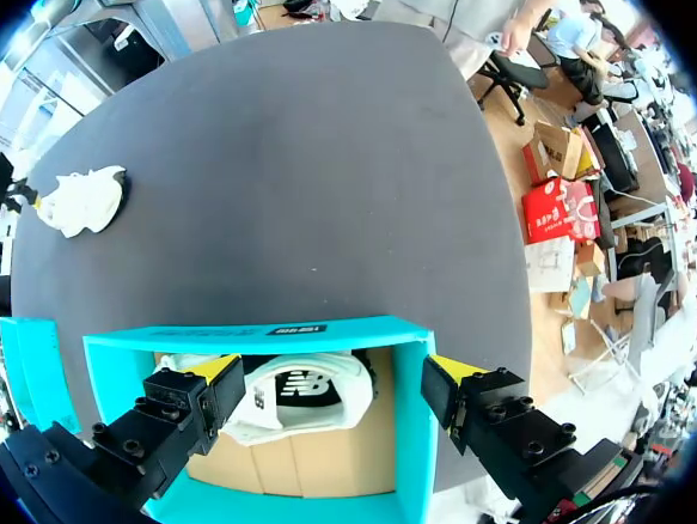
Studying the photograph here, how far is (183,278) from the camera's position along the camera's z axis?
30.9 cm

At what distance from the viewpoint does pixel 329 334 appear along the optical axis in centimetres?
20.8

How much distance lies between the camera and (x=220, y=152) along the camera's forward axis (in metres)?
0.337

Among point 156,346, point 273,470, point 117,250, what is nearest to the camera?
point 156,346

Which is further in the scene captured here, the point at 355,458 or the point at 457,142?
the point at 457,142

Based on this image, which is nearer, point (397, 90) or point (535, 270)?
point (397, 90)

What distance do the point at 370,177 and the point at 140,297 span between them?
0.404 metres

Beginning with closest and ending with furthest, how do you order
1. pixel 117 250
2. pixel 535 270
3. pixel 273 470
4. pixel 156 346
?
pixel 156 346
pixel 273 470
pixel 117 250
pixel 535 270

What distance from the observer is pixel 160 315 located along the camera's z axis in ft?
0.985

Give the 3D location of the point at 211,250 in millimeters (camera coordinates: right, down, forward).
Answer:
(-191, -16, 316)

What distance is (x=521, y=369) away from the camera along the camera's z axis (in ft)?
1.019

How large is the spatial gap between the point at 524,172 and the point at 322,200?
1.475 meters

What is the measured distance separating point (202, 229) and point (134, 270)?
0.155m

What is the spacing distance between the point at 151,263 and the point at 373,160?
0.378 metres

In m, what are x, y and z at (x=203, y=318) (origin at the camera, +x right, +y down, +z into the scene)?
(-0.199, 0.079, 0.303)

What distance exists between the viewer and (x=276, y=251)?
32.0 cm

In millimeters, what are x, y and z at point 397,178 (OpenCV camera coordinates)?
(70, -117, 340)

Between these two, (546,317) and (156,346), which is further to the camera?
(546,317)

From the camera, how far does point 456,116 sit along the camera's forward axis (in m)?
0.361

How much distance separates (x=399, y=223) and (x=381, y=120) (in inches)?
6.82

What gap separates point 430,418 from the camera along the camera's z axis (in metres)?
0.167

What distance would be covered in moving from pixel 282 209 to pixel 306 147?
103 millimetres

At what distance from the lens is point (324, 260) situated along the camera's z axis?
0.321m
